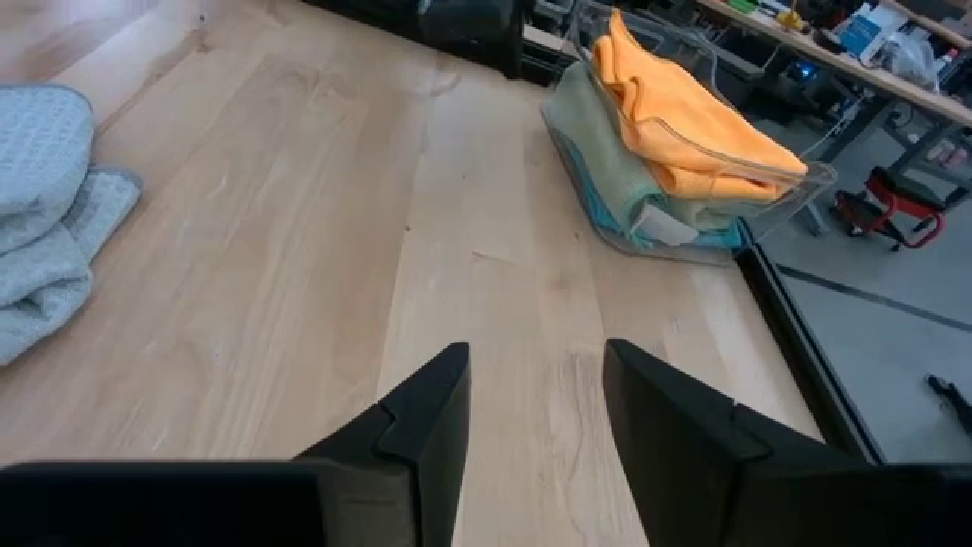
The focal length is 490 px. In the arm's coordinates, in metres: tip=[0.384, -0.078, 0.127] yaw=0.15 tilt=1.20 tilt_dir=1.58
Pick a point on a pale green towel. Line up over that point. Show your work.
Pale green towel: pixel (600, 145)
Going straight down, the gripper lands: below the picture
Gap right in the picture: about 0.118 m
Gap up in the picture: about 0.315 m
Picture right, in the arm's axes = (cos(yaw), sin(yaw)) = (cos(0.15), sin(0.15)) = (0.989, 0.149)
Picture up, in the arm's axes = (-sin(yaw), cos(yaw)) = (-0.149, 0.989)
Move = gap right * picture right + gap up * picture up = 0.118 * (0.989, 0.149) + 0.315 * (-0.149, 0.989) = (0.070, 0.329) m
Target = tip + move = (0.384, -0.078) + (0.070, 0.329) = (0.454, 0.251) m
Length of the move = sqrt(0.070^2 + 0.329^2) = 0.336 m
Lined up already (within 0.02 m)? 0.336 >= 0.02, so no
